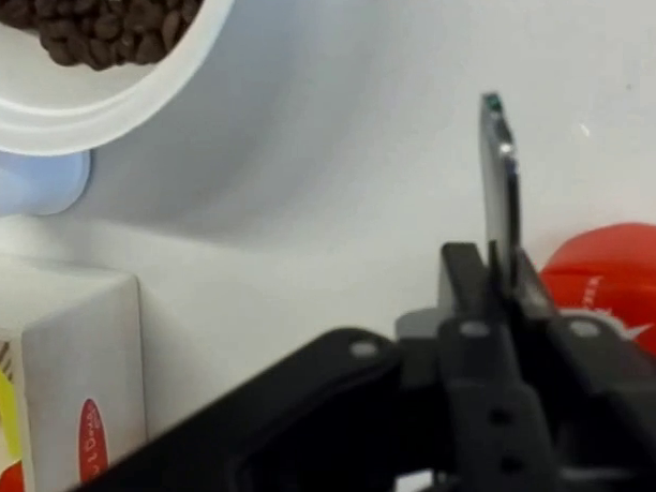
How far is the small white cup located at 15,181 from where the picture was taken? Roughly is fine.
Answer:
11 inches
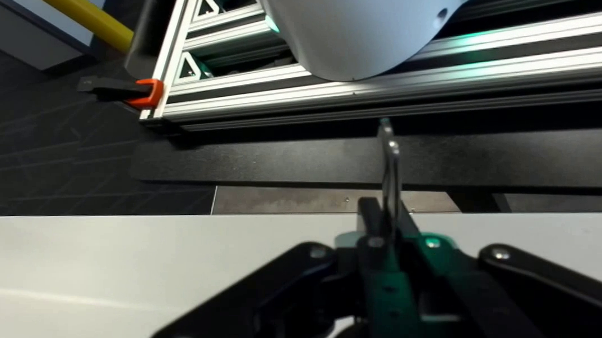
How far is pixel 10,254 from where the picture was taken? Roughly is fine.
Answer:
19 inches
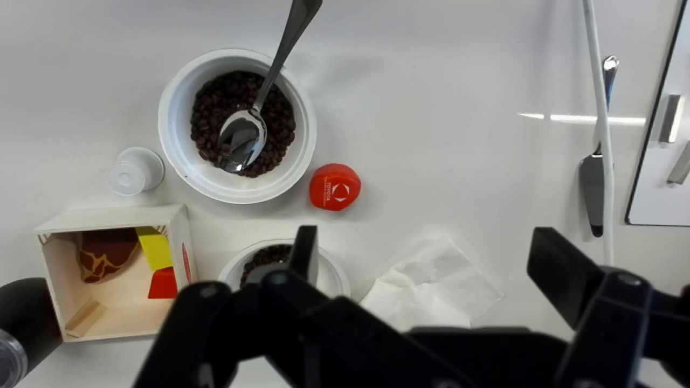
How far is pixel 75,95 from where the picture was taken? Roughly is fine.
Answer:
17 inches
